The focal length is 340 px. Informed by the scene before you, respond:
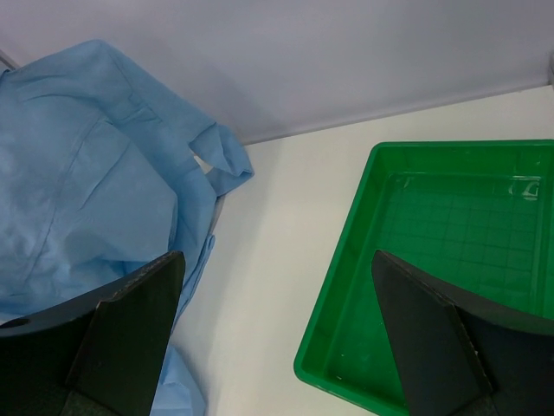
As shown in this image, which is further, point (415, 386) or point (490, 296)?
point (490, 296)

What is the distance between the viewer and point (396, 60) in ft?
1.91

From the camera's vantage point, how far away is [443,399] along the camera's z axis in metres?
0.09

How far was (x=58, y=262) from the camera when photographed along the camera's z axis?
41.9cm

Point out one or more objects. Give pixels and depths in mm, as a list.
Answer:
- green tray [467,225]: 466 mm

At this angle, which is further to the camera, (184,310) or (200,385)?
(184,310)

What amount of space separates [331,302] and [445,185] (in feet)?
0.82

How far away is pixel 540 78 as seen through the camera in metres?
0.55

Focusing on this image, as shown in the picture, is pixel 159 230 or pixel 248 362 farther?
pixel 159 230

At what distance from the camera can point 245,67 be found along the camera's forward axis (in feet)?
2.17

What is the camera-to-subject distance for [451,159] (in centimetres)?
50.0

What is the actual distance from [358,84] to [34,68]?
51.9 centimetres

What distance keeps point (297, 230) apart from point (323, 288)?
0.552 ft

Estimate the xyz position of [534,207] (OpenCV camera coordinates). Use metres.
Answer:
(0.333, -0.005, 0.439)

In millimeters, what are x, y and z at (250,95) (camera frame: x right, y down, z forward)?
(-64, -247, 721)

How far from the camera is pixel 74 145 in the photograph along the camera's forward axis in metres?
0.45

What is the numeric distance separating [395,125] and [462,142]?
17.5 centimetres

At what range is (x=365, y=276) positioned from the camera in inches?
19.40
